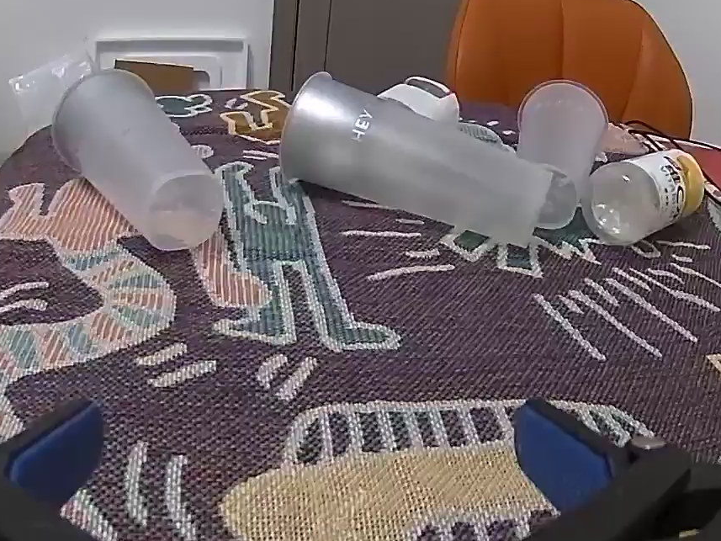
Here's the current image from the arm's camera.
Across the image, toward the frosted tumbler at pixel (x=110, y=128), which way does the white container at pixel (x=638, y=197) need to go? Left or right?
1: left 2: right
1

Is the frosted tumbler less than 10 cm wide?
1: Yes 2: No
1

